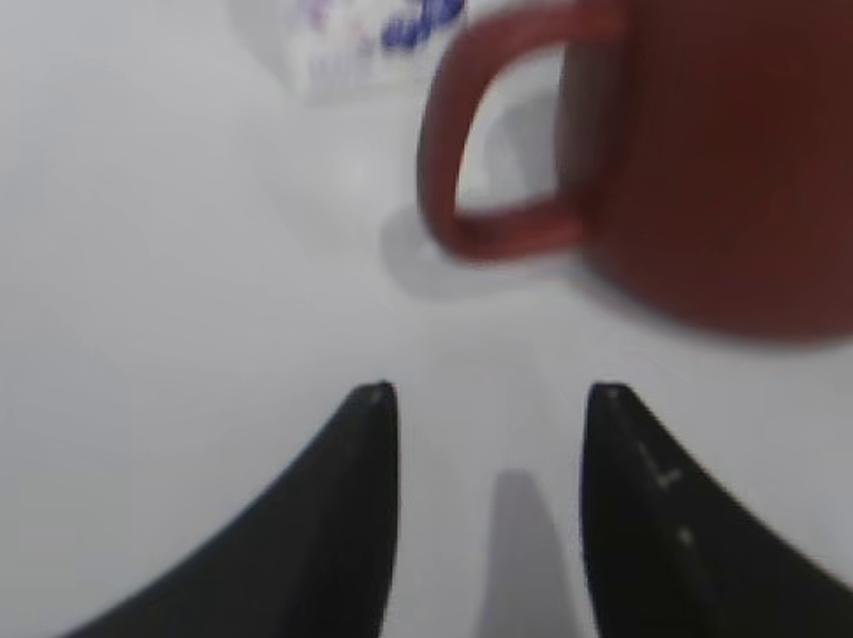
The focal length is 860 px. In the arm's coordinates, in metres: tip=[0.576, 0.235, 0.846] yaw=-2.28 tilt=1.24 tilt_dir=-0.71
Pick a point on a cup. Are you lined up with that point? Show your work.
Cup: at (795, 30)
Where the gripper would land, going straight down: (481, 559)
Offset right in the picture ≈ 0.047 m
Offset up in the picture ≈ 0.050 m
Picture right, in the arm's axes = (cos(yaw), sin(yaw)) = (cos(-2.28), sin(-2.28)) = (-0.651, -0.759)
Picture up, in the arm's axes = (-sin(yaw), cos(yaw)) = (0.759, -0.651)
Move = offset right × picture right + offset up × picture up = 0.047 × (-0.651, -0.759) + 0.050 × (0.759, -0.651) = (0.007, -0.068) m
Target = tip + move = (0.576, 0.235) + (0.007, -0.068) = (0.583, 0.167) m
Distance to move = √(0.007² + (-0.068)²) = 0.068 m
Lined up (within 0.02 m)? 0.068 ≥ 0.02, so no
